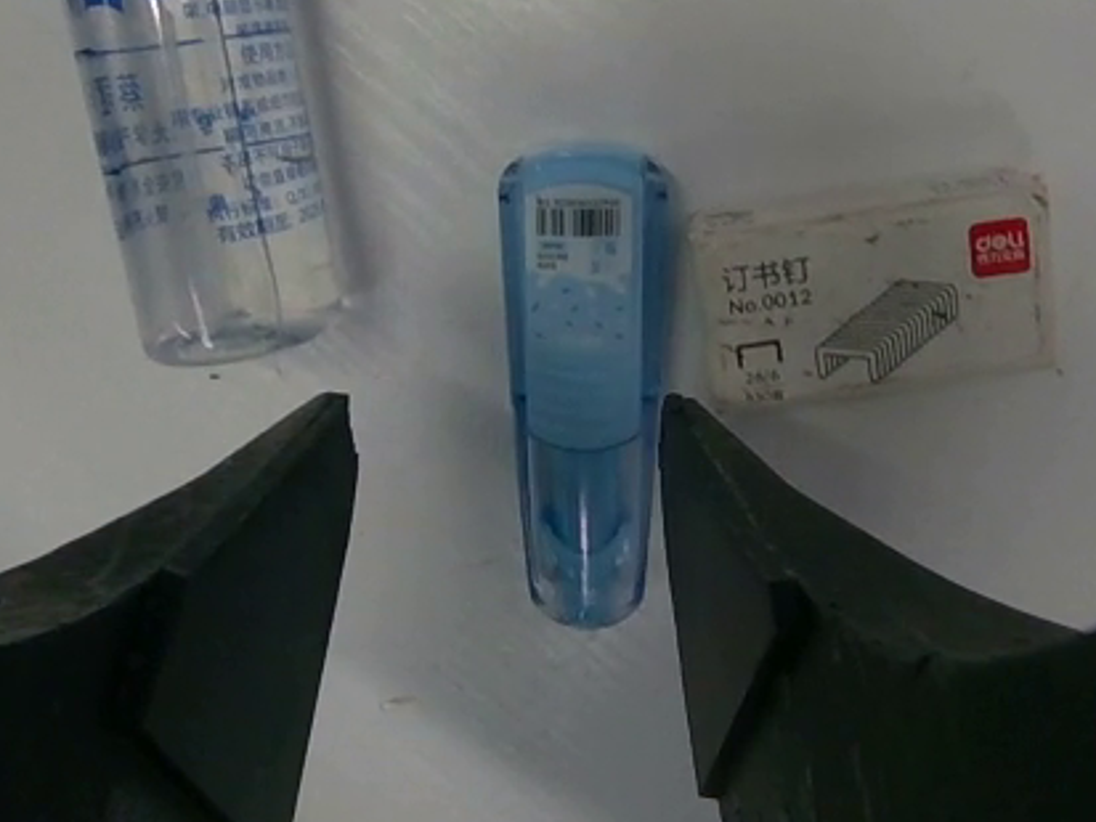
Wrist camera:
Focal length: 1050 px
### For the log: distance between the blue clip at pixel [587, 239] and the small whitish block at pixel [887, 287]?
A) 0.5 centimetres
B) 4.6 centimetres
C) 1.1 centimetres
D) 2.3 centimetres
B

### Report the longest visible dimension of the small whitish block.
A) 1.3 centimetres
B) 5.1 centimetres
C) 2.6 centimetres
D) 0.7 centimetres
B

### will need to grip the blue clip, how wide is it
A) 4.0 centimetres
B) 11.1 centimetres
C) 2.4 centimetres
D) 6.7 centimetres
C

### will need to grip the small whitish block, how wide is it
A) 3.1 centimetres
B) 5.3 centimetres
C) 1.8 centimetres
A

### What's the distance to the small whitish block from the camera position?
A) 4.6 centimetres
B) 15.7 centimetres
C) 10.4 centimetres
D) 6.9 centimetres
B

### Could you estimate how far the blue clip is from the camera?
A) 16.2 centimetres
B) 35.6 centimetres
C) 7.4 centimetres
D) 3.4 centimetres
A

